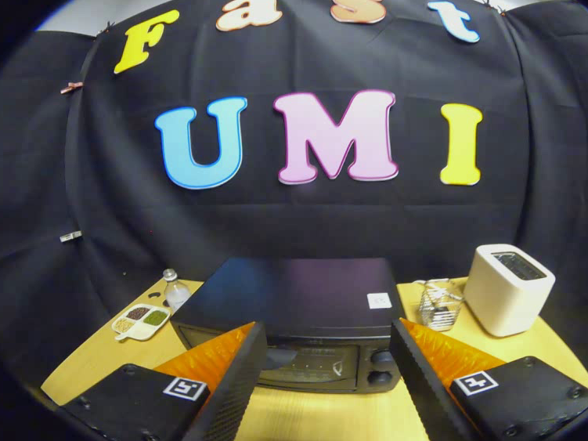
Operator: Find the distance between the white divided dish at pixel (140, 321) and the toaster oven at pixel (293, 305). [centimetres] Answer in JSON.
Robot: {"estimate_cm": 48.5}
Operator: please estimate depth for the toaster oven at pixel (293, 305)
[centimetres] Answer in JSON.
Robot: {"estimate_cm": 32.9}
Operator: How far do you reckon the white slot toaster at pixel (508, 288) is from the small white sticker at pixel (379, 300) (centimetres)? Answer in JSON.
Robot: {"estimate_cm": 26.9}
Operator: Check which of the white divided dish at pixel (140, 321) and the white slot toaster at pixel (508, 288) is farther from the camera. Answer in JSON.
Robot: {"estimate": "white divided dish"}
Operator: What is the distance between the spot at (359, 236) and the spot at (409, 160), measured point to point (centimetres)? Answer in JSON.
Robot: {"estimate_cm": 31.4}
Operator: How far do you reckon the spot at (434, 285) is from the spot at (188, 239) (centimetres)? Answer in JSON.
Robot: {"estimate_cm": 76.5}
